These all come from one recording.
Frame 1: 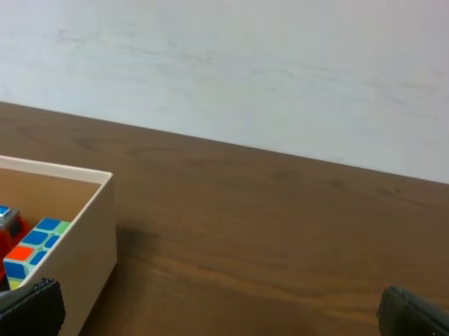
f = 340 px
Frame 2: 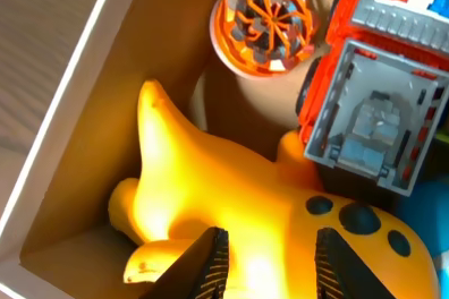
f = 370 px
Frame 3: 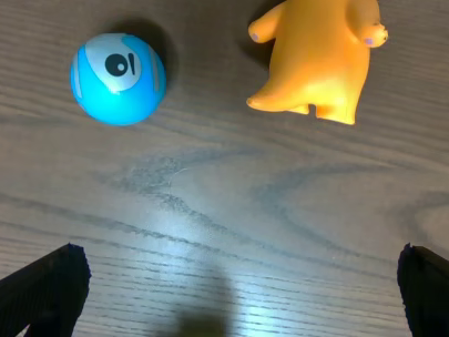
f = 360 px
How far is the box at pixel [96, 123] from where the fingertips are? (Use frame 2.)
8.4 centimeters from the fingertips.
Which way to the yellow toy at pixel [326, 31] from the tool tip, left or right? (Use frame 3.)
Right.
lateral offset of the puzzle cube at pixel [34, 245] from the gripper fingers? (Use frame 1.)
About 14.5 centimeters left.
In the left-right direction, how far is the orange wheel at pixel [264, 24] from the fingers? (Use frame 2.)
0.3 centimeters left, roughly.
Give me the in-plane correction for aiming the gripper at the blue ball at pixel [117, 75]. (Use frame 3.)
Roughly 7.0 centimeters left and 1.3 centimeters up.
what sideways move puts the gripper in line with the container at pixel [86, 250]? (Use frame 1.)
Approximately 10.1 centimeters left.
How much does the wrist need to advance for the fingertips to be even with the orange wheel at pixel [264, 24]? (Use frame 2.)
10.9 centimeters along the approach axis.
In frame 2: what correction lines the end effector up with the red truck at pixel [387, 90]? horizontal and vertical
Adjust 4.2 centimeters right and 2.7 centimeters up.
